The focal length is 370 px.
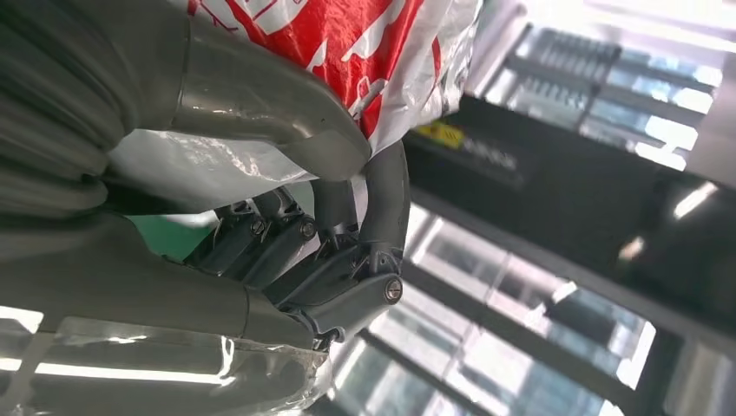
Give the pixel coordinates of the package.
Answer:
(330, 52)

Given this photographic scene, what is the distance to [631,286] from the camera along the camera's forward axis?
30.8 cm
